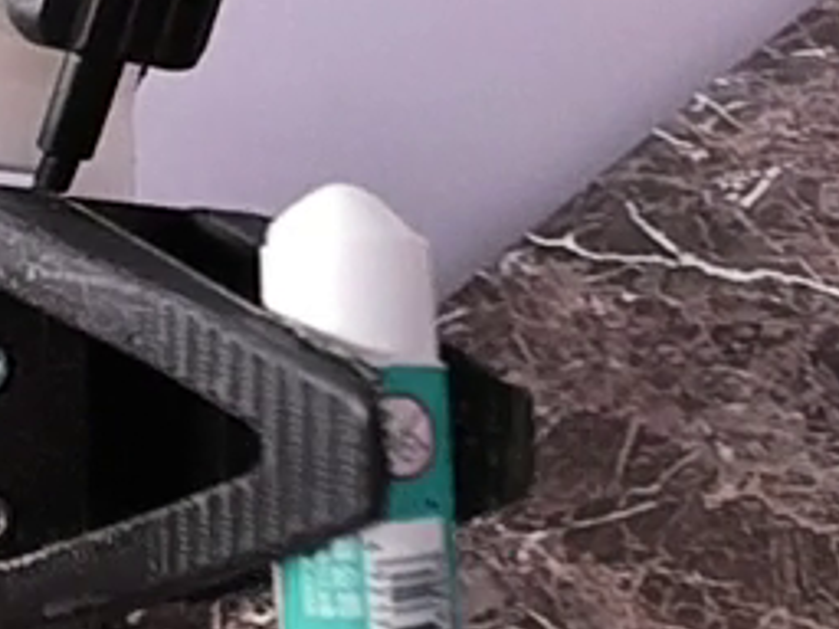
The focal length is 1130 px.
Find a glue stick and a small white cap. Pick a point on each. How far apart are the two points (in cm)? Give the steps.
Glue stick: at (368, 604), depth ≈ 12.6 cm
Small white cap: at (345, 273), depth ≈ 13.0 cm
Offset in the image plane ≈ 3.8 cm
Depth offset = 13.0 − 12.6 = 0.4 cm
Total distance = √(offset in the image plane² + depth offset²) = √(3.8² + 0.4²) = 3.8 cm
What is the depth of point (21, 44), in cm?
16.8
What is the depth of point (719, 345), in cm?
57.6
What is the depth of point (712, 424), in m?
0.534
